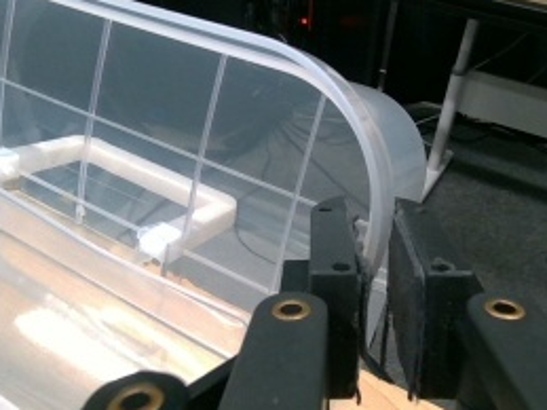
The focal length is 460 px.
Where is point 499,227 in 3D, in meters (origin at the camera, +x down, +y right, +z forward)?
(0.070, 0.708, 1.362)

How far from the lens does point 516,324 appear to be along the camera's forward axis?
64 millimetres

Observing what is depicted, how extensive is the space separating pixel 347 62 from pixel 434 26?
34.5cm

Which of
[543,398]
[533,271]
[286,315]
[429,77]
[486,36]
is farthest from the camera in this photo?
[429,77]

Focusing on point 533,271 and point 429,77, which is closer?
point 533,271

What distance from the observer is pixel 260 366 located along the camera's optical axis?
0.061 m

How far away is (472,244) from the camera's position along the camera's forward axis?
1.313 meters

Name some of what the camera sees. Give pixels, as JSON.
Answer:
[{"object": "white handle", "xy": [144, 172]}]

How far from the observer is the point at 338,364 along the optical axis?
0.082 m

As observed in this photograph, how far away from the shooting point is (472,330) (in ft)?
0.218

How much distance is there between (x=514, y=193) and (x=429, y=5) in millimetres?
934

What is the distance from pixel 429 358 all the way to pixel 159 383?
0.045 metres

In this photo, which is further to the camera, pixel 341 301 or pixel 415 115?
pixel 415 115

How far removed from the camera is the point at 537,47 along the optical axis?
1.370 metres

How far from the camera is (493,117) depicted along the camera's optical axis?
1364 mm

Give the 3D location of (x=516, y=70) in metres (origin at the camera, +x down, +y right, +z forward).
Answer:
(-0.448, 0.809, 1.438)

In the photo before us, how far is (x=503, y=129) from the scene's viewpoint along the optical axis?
1.720m
